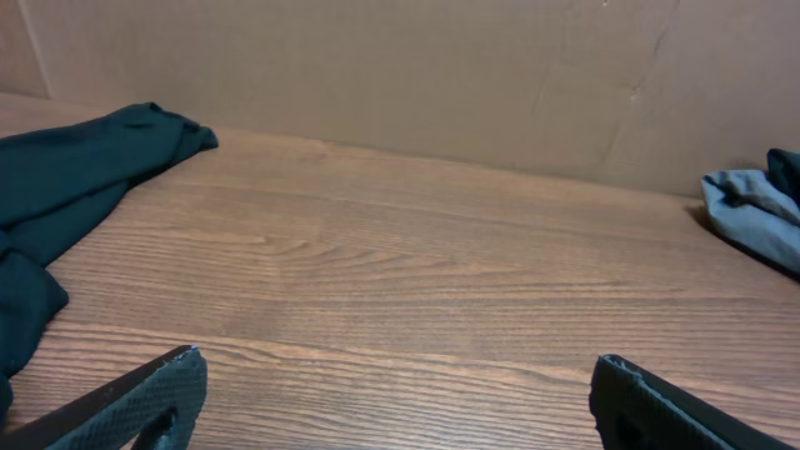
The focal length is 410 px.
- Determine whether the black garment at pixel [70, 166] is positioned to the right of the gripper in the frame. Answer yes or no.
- no
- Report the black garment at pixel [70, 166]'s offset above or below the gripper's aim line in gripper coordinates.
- down by 4.5 centimetres
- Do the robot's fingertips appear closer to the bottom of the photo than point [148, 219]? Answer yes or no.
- yes
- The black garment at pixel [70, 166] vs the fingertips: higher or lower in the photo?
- higher
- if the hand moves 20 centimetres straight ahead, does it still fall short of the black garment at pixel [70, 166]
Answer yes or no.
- yes
